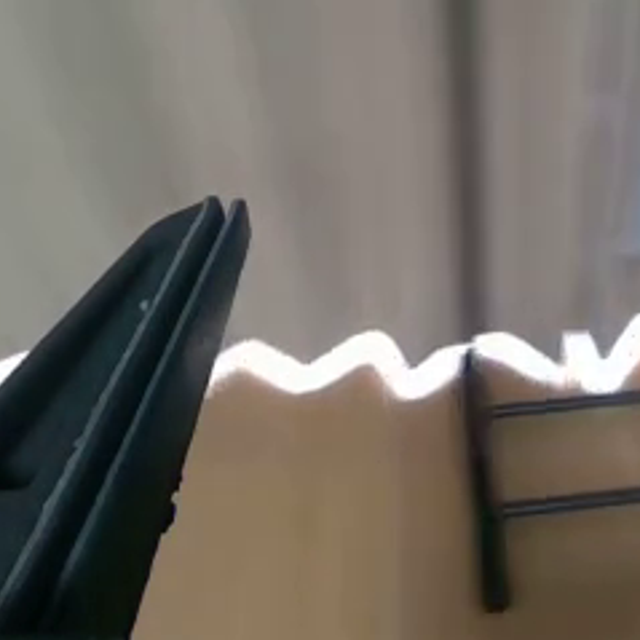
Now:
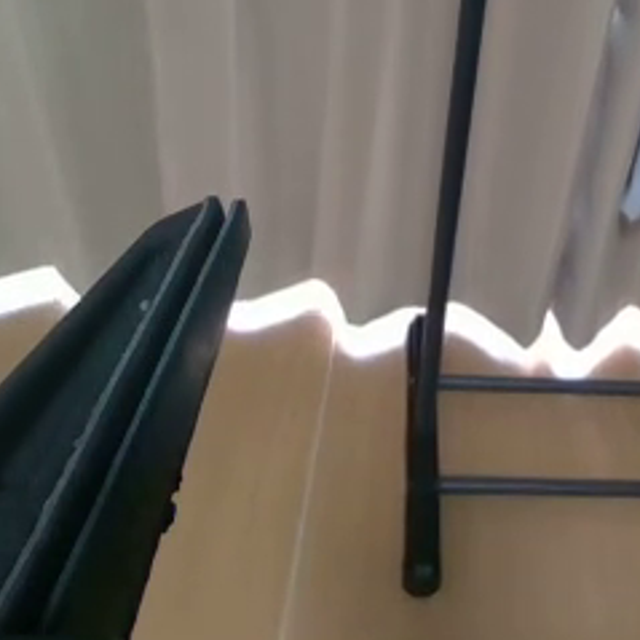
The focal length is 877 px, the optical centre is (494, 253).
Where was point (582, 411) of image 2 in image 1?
[618, 421]
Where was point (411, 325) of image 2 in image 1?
[460, 361]
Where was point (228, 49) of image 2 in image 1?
[262, 175]
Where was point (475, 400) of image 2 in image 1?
[522, 425]
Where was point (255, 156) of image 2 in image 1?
[299, 250]
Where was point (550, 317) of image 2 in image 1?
[579, 335]
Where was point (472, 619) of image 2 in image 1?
[542, 628]
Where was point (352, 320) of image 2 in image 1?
[407, 364]
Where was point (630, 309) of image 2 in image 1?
out of view
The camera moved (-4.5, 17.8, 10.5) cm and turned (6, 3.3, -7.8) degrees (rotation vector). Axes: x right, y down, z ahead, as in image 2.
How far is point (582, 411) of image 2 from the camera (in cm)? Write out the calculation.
Same point in image 1: (618, 421)
Lens distortion: small
Without the rotation = (618, 421) rotated by (-6, -3.3, 7.8) degrees = (539, 529)
Parallax in y = 529 - 411 = 118 px
Pixels from centre = 529 - 253 = 276 px
Depth = (focal length × move down - pixels from centre × move ahead) / parallax = (877 × 17.8 - 276 × 10.5) / 118 = (15610.6 - 2898) / 118 = 12712.6 / 118 = 107.7 cm
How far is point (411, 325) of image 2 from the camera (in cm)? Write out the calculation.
Same point in image 1: (460, 361)
Lens distortion: small
Without the rotation = (460, 361) rotated by (-6, -3.3, 7.8) degrees = (387, 447)
Parallax in y = 447 - 325 = 122 px
Pixels from centre = 447 - 253 = 194 px
Depth = (focal length × move down - pixels from centre × move ahead) / parallax = (877 × 17.8 - 194 × 10.5) / 122 = (15610.6 - 2037) / 122 = 13573.6 / 122 = 111.3 cm
